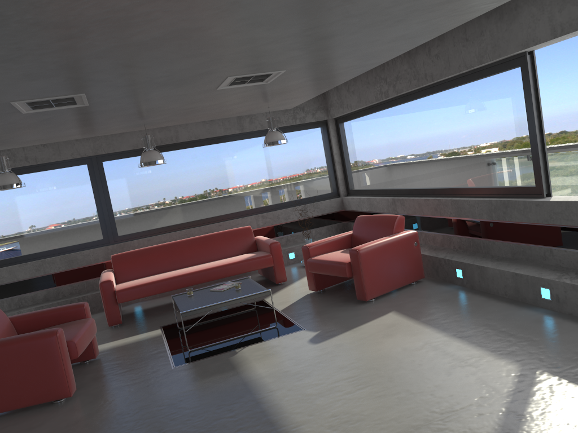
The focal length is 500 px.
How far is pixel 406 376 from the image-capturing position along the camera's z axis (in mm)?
3878

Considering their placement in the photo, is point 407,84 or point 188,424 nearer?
point 188,424

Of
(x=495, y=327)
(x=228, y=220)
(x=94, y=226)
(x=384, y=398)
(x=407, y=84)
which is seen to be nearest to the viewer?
(x=384, y=398)

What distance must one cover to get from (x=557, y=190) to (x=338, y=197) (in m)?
3.71

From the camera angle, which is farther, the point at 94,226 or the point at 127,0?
the point at 94,226

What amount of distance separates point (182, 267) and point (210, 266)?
80 cm

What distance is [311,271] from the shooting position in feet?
21.4

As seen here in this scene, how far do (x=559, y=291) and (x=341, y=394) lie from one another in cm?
231

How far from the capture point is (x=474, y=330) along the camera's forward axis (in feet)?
14.9

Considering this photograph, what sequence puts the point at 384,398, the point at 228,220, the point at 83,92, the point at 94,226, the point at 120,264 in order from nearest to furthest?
the point at 384,398, the point at 83,92, the point at 120,264, the point at 94,226, the point at 228,220

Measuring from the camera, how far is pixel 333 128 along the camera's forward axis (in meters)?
9.44

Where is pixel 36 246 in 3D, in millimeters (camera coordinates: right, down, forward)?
(-4052, 484, 8030)

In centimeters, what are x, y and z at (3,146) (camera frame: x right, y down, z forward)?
(-372, -91, 652)

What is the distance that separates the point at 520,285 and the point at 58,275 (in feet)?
22.0

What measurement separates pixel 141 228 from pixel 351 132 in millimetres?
4058

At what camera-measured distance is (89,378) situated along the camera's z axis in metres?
5.07

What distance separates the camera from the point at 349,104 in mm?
8511

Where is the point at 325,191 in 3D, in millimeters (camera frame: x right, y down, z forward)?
(699, -471, 9604)

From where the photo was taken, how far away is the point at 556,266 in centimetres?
498

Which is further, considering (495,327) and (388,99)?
(388,99)

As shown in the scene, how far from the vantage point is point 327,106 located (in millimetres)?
9337

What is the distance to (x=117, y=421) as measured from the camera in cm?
399

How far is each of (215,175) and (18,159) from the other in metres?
3.11
